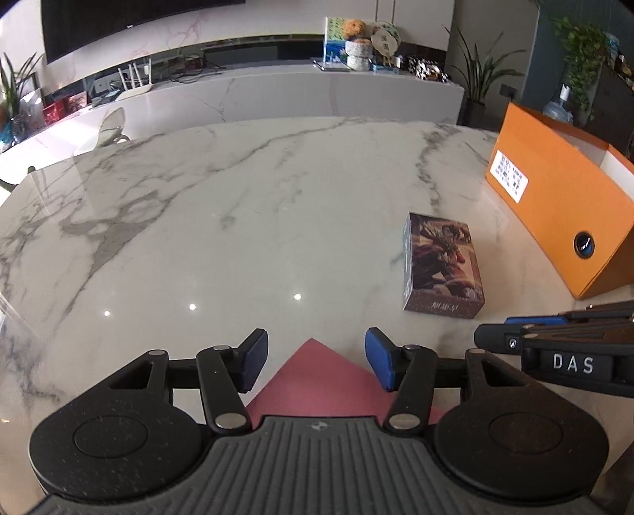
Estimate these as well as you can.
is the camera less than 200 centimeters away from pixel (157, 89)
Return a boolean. True
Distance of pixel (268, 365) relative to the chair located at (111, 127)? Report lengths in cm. 136.7 centimeters
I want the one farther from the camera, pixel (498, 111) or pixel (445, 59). Pixel (498, 111)
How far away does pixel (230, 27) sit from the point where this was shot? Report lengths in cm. 110.2 centimeters
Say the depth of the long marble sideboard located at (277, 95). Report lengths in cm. 122.8 centimeters
